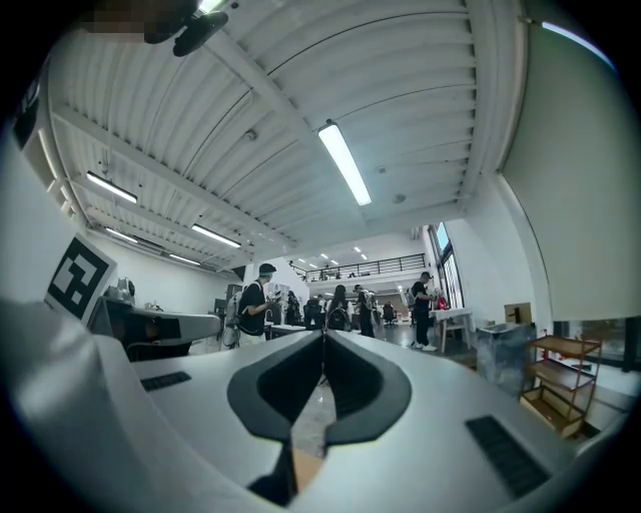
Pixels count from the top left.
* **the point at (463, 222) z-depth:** 88.7 inches.
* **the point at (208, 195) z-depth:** 79.8 inches.
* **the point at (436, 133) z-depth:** 46.0 inches.
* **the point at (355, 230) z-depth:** 121.6 inches.
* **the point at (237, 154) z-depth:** 58.7 inches.
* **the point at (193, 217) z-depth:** 103.5 inches.
